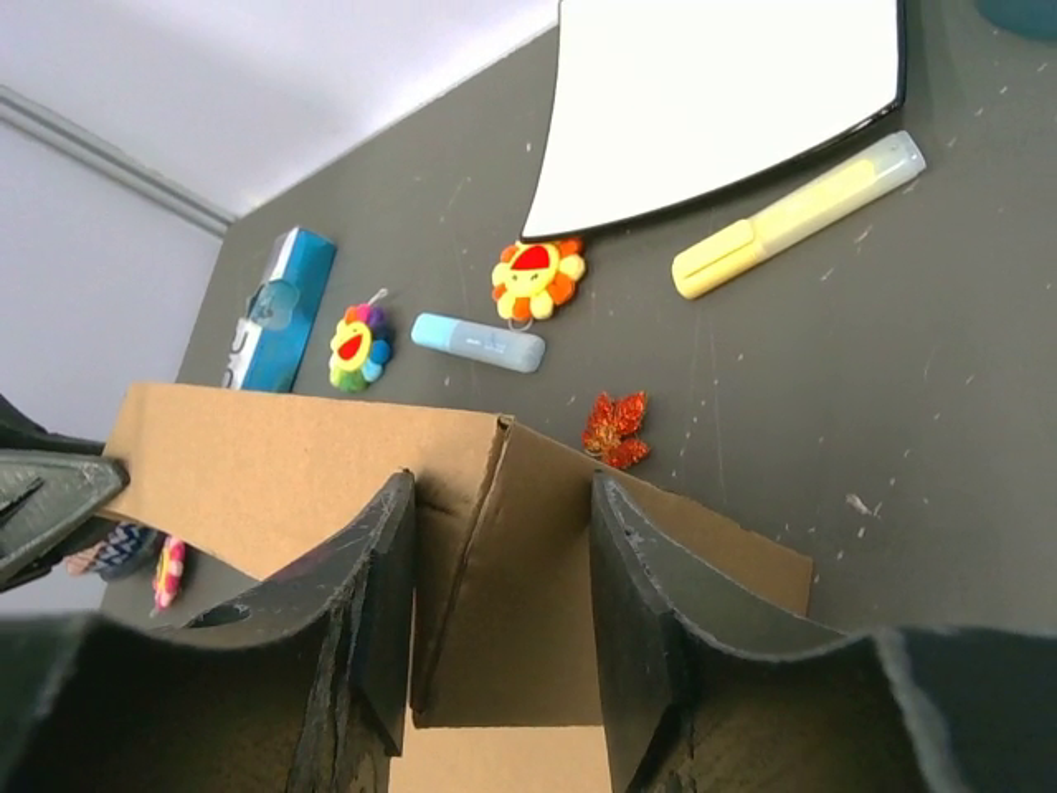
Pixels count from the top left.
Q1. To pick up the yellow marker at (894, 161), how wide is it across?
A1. around 0.021 metres

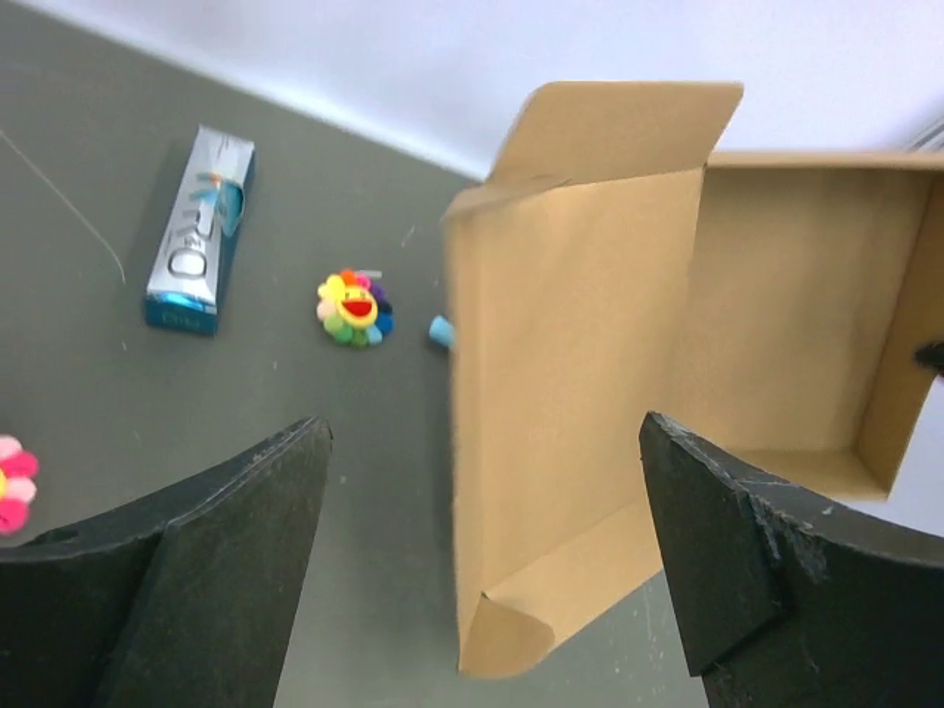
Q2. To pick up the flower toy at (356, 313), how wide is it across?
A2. around 0.071 metres

